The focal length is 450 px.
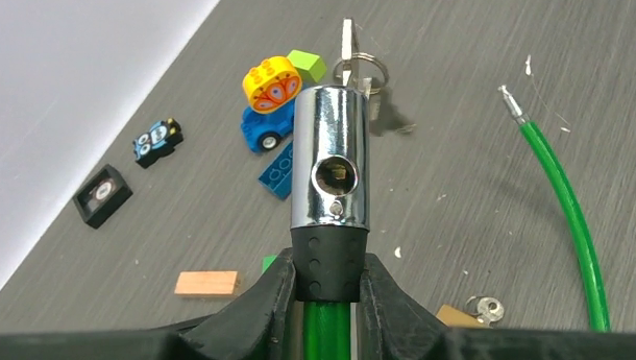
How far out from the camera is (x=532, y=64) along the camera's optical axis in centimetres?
44.7

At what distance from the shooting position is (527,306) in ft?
1.077

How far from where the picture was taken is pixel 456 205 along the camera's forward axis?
39.9 cm

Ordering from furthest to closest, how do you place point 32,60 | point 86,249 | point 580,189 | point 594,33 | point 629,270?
point 32,60
point 86,249
point 594,33
point 580,189
point 629,270

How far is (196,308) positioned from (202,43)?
460mm

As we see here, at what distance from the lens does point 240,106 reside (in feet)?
2.016

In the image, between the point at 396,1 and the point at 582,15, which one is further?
the point at 396,1

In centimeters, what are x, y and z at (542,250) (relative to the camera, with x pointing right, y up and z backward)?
(17.8, -5.6, -34.5)

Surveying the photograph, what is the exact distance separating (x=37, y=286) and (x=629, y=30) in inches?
29.26

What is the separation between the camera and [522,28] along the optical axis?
0.478 m

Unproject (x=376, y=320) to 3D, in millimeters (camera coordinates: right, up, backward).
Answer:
(11, -27, -85)

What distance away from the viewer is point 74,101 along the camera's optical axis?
681mm

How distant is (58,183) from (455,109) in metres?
0.576

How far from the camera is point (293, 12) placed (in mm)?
684

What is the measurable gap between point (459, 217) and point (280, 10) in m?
0.460

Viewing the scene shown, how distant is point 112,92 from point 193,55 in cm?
13.8

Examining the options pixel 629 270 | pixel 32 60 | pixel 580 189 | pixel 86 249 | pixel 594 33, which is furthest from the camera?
pixel 32 60

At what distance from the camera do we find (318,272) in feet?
0.389

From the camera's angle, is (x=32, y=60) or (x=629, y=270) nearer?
(x=629, y=270)

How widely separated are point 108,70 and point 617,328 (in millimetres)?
725

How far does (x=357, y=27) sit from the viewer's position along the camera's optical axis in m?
0.599

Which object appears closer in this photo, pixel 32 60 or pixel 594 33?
pixel 594 33

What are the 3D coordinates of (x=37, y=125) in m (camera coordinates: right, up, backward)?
(-0.394, 0.075, -0.648)
